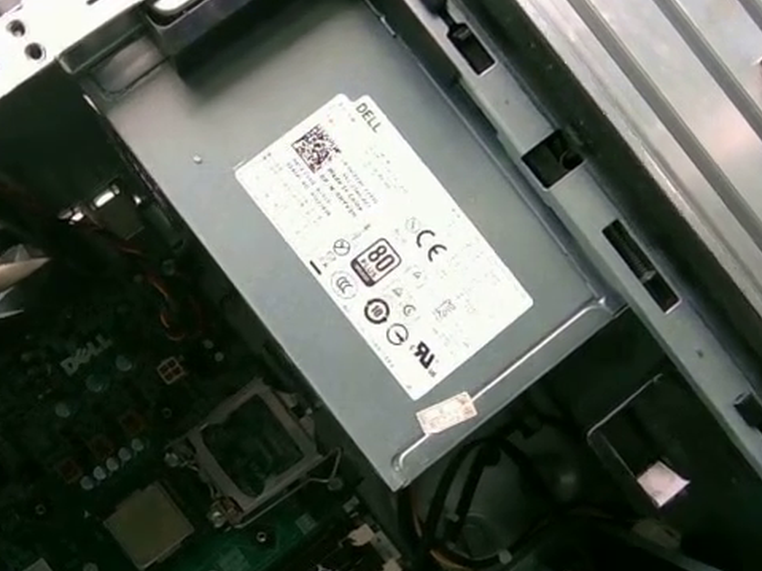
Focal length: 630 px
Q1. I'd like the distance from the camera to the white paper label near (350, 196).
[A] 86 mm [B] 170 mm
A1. [B]

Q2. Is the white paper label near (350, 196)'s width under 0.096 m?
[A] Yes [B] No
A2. [A]

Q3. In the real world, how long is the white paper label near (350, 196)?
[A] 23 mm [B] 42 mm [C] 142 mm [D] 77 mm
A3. [D]

